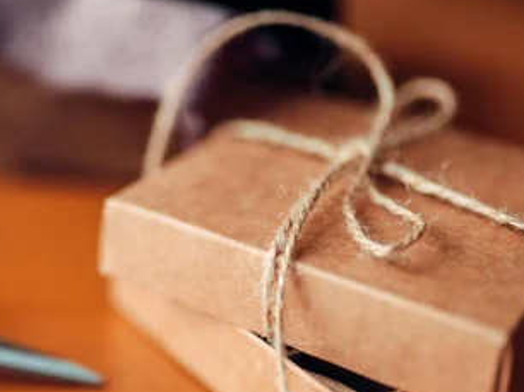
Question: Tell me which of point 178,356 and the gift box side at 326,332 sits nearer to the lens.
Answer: the gift box side at 326,332

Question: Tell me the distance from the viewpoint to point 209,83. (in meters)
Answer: 0.517 m

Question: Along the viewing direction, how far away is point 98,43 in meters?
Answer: 0.549 m

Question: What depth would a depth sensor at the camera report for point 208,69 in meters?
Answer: 0.515 m

